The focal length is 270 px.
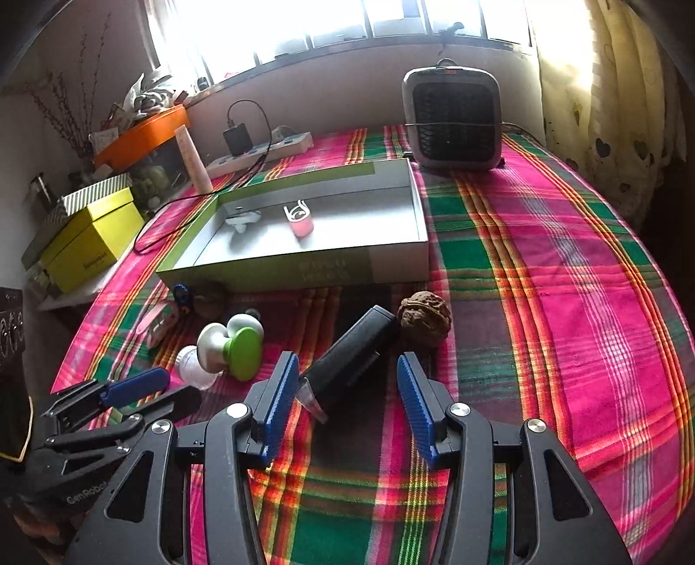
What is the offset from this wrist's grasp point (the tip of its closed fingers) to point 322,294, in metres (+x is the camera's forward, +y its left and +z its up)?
(0.064, 0.018, 0.034)

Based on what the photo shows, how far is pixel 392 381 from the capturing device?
0.459 feet

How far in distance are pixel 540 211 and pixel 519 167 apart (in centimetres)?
12.1

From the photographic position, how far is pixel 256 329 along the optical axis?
0.16m

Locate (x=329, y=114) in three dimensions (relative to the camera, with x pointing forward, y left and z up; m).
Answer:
(0.530, 0.038, 0.416)

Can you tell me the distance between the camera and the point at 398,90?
47.1cm

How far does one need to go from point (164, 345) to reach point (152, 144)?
20.40 inches

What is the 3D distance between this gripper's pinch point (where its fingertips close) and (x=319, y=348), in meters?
0.04

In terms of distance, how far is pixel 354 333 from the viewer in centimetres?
13.2

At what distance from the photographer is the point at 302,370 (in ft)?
0.51

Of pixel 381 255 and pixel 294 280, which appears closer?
pixel 381 255

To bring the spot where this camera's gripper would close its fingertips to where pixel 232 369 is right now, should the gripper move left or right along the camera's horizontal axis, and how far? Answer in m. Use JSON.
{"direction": "left", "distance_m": 0.067}

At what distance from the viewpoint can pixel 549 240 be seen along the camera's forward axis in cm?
18.1

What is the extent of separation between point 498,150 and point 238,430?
0.34 metres

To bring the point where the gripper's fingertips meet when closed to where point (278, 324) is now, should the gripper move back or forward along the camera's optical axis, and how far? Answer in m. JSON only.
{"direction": "forward", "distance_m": 0.055}

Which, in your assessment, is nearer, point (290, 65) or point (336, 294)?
point (336, 294)

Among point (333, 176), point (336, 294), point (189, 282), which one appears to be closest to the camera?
point (336, 294)

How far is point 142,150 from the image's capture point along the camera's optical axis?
16.20 inches

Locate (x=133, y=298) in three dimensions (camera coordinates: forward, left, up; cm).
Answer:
(26.0, 26.8, -0.9)

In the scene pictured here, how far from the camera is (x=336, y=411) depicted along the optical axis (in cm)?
13.4

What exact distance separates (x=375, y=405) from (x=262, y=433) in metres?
0.08

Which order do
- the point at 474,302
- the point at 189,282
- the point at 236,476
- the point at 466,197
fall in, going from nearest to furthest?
the point at 236,476
the point at 474,302
the point at 189,282
the point at 466,197

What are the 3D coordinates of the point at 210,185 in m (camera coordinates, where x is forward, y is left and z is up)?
(0.430, 0.255, 0.200)

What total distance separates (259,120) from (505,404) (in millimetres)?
719

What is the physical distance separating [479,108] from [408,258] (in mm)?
215

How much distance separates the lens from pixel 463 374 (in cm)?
13.2

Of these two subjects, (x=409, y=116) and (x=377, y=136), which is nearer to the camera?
(x=409, y=116)
